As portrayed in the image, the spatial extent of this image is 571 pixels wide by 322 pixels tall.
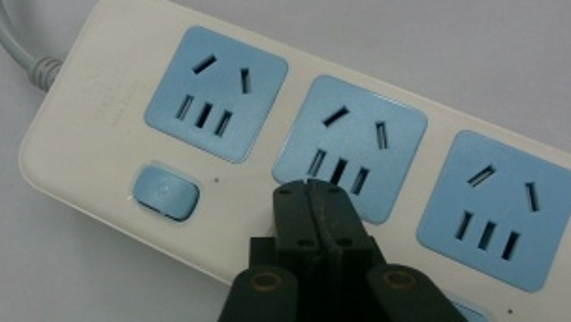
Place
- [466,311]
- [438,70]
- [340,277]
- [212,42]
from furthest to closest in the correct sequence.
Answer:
[438,70] → [212,42] → [466,311] → [340,277]

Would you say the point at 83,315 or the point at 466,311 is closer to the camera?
the point at 466,311

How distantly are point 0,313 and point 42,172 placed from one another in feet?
0.205

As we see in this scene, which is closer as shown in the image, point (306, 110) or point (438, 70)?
point (306, 110)

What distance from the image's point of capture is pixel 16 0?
165 millimetres

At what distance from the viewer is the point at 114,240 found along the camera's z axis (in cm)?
14.1

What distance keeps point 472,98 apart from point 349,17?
0.053m

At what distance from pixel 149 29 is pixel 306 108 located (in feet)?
0.180

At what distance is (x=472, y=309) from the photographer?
104 mm

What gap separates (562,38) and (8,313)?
219mm

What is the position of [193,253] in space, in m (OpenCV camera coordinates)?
(-0.026, 0.026, 0.111)

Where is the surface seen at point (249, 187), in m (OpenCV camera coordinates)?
(-0.010, 0.007, 0.113)

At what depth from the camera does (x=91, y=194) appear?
0.116 m

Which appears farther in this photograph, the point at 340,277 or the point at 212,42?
the point at 212,42

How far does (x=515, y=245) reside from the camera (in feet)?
0.348

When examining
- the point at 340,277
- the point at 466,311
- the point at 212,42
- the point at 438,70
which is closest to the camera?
the point at 340,277

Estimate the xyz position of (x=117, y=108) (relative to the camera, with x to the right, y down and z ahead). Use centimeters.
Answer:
(-5.0, -1.6, 12.1)

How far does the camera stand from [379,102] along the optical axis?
0.382 ft

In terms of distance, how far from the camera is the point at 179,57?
0.404ft

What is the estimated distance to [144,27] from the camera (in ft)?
0.415

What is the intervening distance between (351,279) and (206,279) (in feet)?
0.247

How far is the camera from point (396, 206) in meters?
0.110
